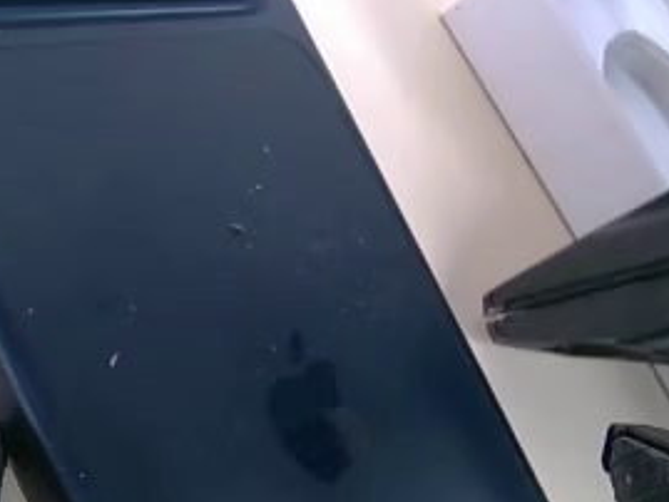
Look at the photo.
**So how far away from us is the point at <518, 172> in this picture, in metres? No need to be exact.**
About 0.21 m.

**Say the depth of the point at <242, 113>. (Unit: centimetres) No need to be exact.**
About 14 cm.

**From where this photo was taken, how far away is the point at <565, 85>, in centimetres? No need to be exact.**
About 21 cm.

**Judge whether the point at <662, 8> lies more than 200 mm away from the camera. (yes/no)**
Yes.

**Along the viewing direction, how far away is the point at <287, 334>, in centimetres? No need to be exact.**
About 12 cm.

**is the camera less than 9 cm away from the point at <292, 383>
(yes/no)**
No.

